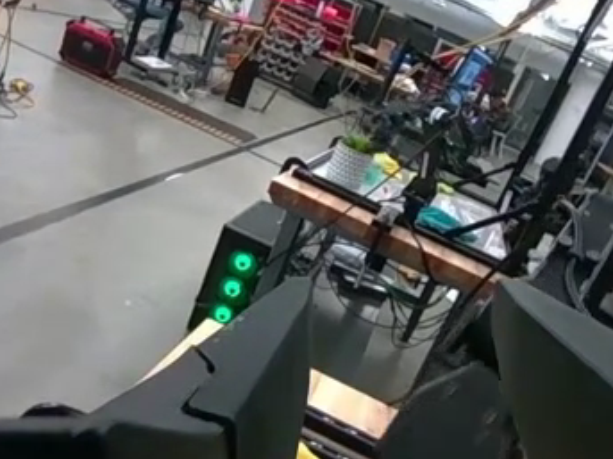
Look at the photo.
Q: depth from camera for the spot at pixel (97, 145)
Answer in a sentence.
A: The spot at pixel (97, 145) has a depth from the camera of 3.64 m.
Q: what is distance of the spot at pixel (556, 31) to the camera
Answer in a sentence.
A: In this image, the depth of the spot at pixel (556, 31) is roughly 4.37 m.
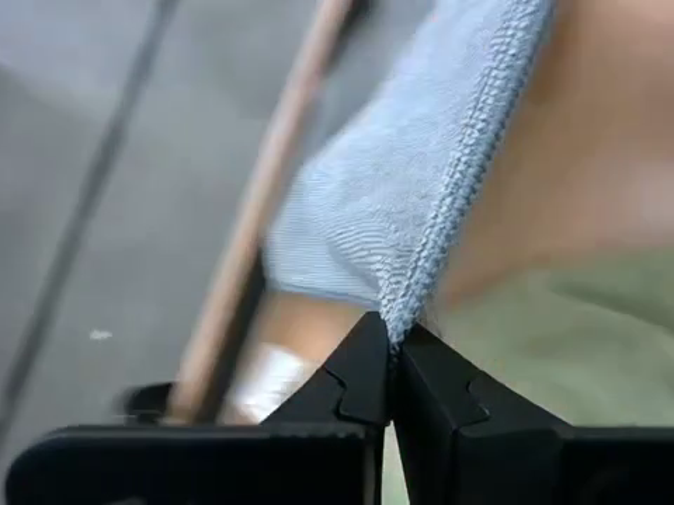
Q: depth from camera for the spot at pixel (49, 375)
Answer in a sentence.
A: The spot at pixel (49, 375) has a depth from the camera of 1.55 m.
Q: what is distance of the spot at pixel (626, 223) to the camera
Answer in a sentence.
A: In this image, the depth of the spot at pixel (626, 223) is roughly 0.25 m.
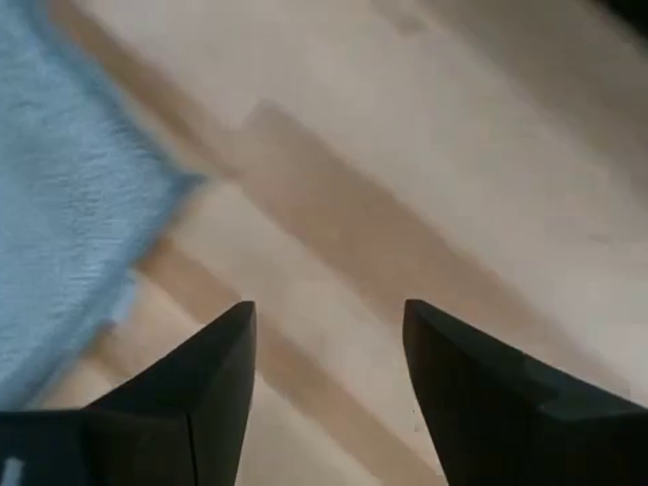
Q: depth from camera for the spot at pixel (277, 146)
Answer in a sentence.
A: The spot at pixel (277, 146) has a depth from the camera of 0.13 m.
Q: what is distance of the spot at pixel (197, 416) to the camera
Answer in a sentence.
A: In this image, the depth of the spot at pixel (197, 416) is roughly 0.06 m.
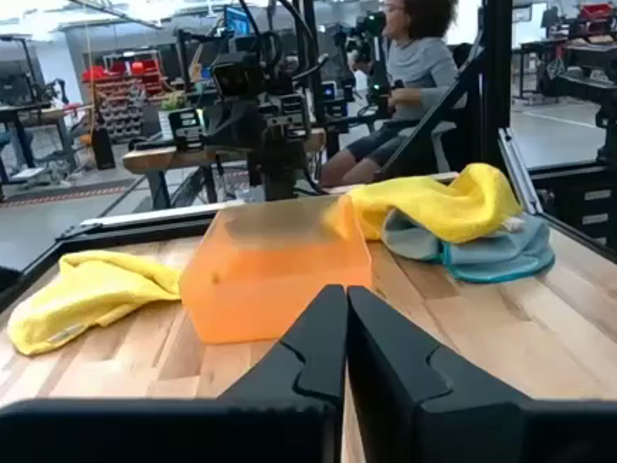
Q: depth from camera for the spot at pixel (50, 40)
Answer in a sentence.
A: The spot at pixel (50, 40) has a depth from the camera of 3.97 m.
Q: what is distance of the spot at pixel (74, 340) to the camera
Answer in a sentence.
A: In this image, the depth of the spot at pixel (74, 340) is roughly 0.48 m.
